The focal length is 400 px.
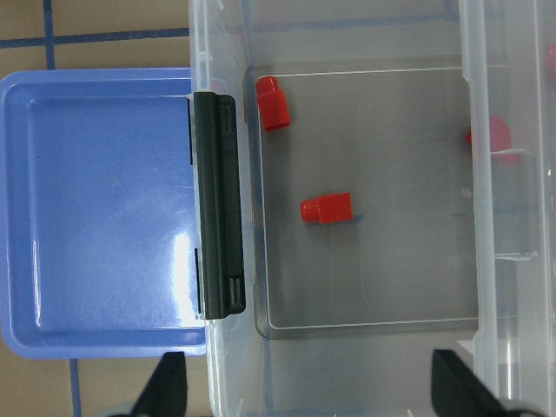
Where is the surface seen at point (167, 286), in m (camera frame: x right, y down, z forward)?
(-0.141, 0.096, 0.496)

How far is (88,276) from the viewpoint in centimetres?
49.5

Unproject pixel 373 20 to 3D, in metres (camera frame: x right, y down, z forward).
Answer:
(0.110, -0.226, 0.483)

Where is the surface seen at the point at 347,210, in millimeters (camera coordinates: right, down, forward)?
(75, 3, 457)

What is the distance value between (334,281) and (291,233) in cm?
8.0

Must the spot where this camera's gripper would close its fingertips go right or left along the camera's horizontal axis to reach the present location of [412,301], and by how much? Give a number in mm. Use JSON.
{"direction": "right", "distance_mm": 148}

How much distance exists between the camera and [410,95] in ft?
1.590

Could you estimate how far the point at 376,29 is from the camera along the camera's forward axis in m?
0.483

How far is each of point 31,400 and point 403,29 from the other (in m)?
0.647

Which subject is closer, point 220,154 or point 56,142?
point 220,154

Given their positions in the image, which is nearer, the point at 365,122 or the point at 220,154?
the point at 220,154

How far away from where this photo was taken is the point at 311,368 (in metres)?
0.494

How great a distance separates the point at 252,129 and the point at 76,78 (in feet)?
0.693

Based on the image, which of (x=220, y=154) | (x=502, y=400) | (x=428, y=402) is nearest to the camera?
(x=220, y=154)

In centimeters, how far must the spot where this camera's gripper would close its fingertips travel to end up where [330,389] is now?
37.6

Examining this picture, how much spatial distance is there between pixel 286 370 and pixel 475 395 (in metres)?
0.411

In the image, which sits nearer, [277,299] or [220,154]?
[220,154]

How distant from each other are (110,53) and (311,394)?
0.487 meters

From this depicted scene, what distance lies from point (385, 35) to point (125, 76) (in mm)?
312

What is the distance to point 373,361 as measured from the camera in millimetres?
494

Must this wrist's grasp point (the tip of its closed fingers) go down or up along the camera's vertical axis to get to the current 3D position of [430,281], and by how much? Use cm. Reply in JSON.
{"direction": "down", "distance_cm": 3.2}

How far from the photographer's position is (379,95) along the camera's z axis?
0.485 m

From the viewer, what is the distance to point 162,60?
0.492 meters

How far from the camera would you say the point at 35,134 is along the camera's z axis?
0.491 metres

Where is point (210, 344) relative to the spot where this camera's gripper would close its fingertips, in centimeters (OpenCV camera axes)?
(-6.9, 5.1, 16.2)

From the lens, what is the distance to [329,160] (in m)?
0.487

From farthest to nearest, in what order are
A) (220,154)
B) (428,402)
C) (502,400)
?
1. (428,402)
2. (502,400)
3. (220,154)
